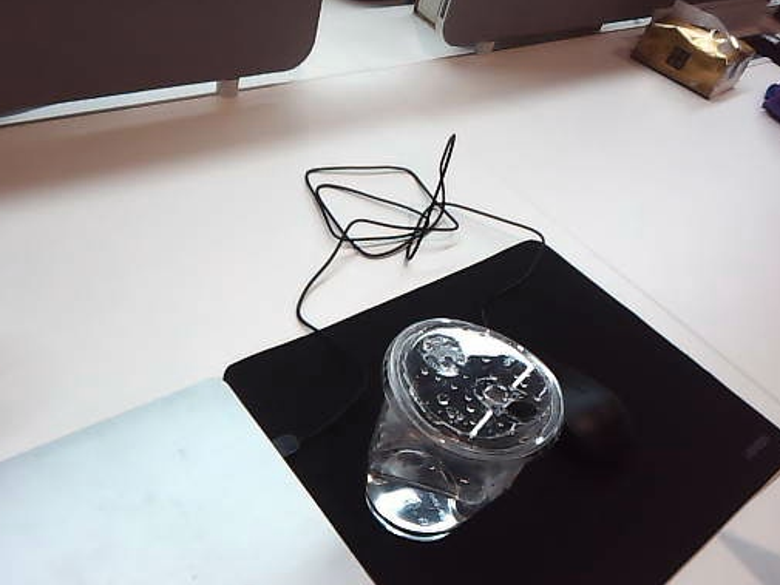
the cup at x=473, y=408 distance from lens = 14.2 in
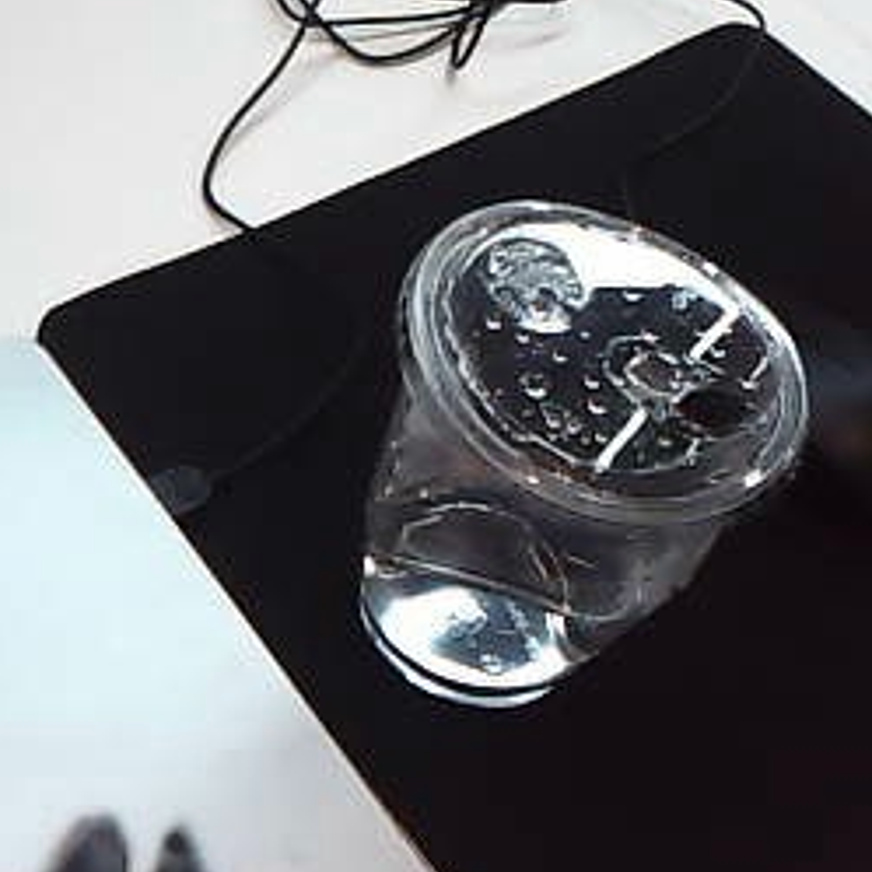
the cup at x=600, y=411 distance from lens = 14.1 in
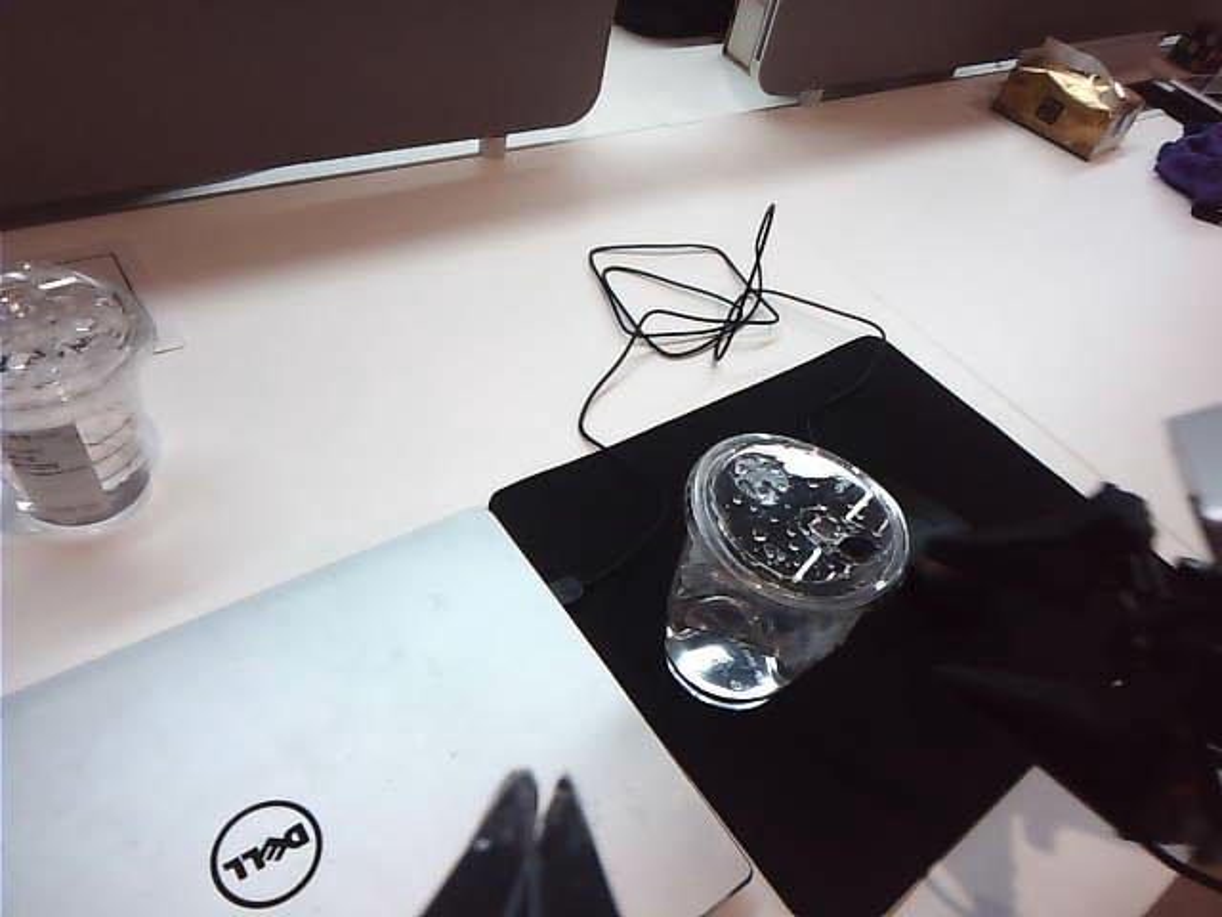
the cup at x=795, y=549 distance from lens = 14.1 in
